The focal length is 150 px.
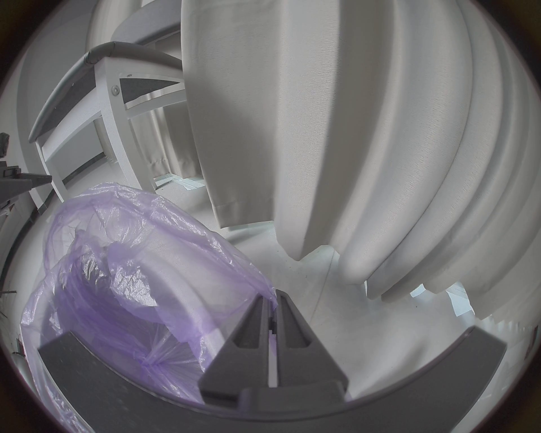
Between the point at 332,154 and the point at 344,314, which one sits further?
the point at 344,314

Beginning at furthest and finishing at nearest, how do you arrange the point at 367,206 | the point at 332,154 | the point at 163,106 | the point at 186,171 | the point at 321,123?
the point at 186,171 > the point at 163,106 > the point at 367,206 > the point at 332,154 > the point at 321,123

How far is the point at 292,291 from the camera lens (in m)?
0.299

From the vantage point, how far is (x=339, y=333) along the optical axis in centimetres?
22.6

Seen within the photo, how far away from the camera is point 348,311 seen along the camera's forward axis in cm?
25.6

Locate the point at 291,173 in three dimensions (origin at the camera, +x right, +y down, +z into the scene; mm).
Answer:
(36, -72, 234)

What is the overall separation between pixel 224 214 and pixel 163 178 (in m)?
0.552

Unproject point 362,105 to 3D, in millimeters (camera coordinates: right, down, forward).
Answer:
(111, -134, 129)

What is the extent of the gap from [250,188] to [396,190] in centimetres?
27.8

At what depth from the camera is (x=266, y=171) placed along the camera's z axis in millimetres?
310

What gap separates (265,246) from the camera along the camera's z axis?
0.387m

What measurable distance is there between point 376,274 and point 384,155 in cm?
21.2

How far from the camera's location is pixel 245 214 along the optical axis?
1.278 feet

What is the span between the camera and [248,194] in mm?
346

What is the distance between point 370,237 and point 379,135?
15.0 cm

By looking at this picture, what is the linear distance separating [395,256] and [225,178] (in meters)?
0.354

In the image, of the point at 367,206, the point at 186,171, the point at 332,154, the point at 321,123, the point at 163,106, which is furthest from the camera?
the point at 186,171

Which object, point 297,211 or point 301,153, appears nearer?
point 301,153

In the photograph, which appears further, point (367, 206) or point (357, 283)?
point (357, 283)

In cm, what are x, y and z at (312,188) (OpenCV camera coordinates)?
(5.9, -4.1, 19.7)

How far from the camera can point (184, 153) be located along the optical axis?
474mm

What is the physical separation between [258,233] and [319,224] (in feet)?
0.677

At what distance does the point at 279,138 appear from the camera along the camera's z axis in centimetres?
24.7
